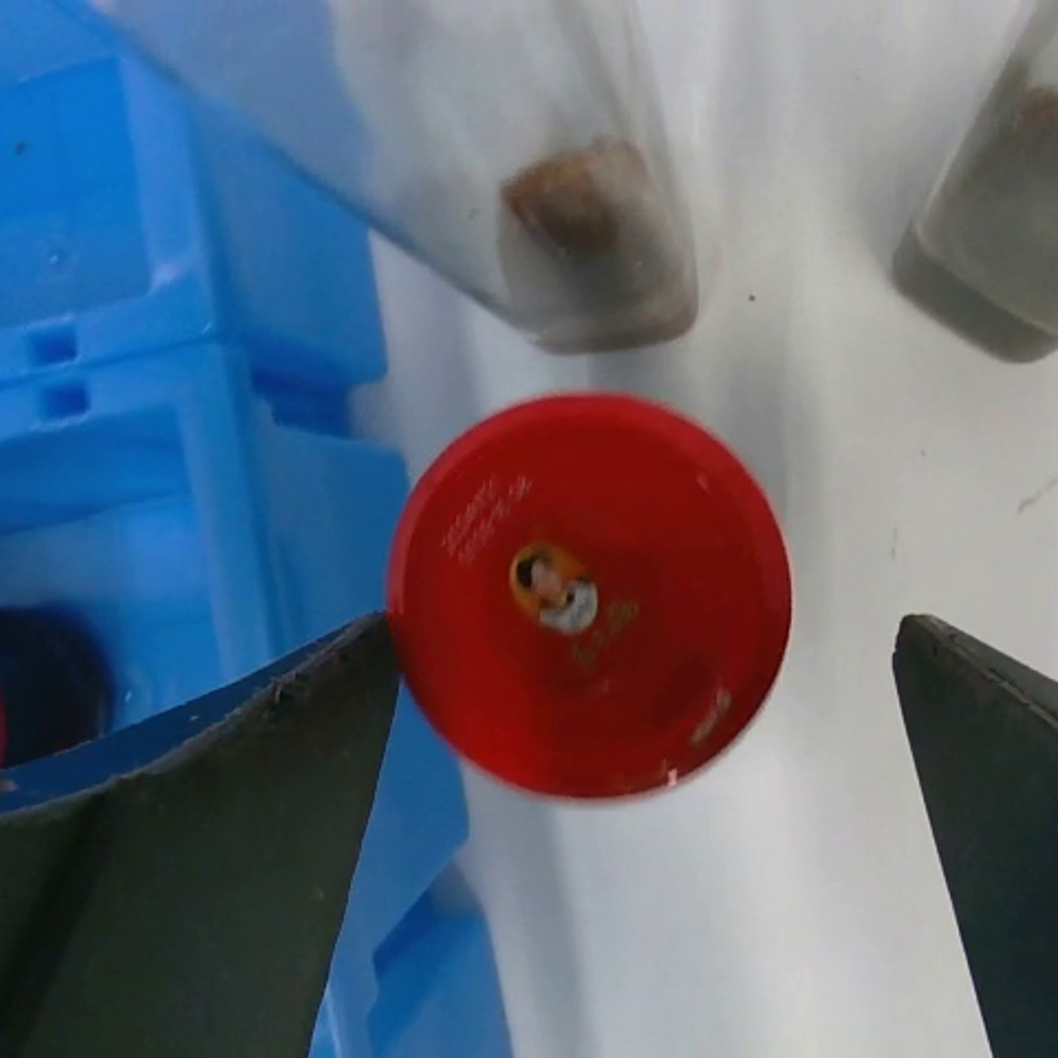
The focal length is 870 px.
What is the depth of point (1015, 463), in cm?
25.2
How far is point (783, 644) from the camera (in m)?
0.132
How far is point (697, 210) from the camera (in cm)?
26.4
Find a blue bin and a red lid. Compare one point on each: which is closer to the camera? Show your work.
Blue bin: at (115, 221), depth ≈ 28.8 cm
Red lid: at (589, 596), depth ≈ 13.3 cm
Compare the depths: 13.3 < 28.8
Closer: red lid
